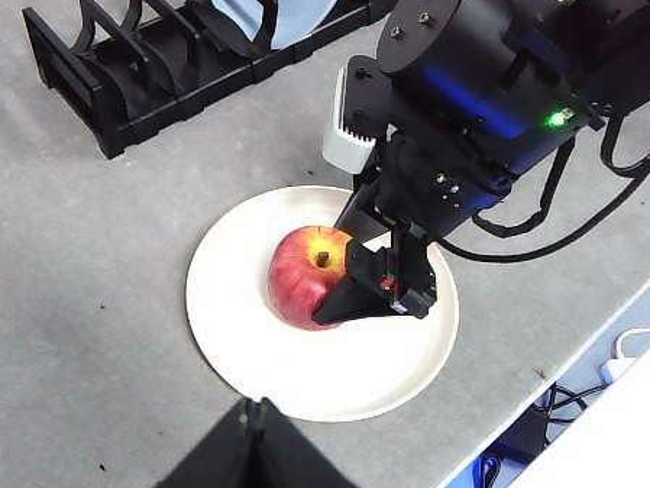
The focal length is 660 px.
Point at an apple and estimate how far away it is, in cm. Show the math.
Pixel: (309, 259)
Edge pixels: (299, 327), (314, 226)
Size in pixels = √((314 - 299)² + (327 - 226)²) = 102 px
Physical size ≈ 7.3 cm
Distance from the camera = focal length · physical size / size in pixels = 660 · 7.3 / 102 = 47.2 cm
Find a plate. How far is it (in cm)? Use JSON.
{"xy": [353, 371], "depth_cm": 47.2}
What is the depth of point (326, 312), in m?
0.439
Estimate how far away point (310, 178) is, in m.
0.573
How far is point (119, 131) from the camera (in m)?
0.562
